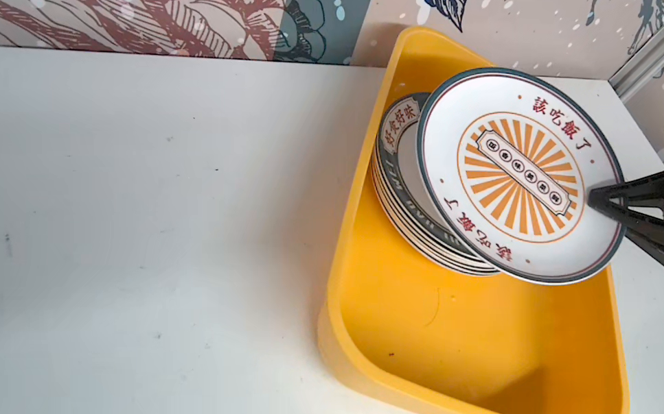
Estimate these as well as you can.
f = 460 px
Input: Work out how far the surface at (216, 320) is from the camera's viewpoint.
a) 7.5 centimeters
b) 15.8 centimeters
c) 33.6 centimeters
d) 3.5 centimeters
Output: c
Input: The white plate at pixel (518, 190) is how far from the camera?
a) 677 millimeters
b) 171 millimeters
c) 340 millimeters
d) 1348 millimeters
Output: c
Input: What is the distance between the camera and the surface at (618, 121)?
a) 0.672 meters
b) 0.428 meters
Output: a
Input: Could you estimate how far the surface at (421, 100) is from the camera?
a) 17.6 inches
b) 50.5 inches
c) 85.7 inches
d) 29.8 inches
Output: a
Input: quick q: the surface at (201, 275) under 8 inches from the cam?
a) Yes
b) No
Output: b
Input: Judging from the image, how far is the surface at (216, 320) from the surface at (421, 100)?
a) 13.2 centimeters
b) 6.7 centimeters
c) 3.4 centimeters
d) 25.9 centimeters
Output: d
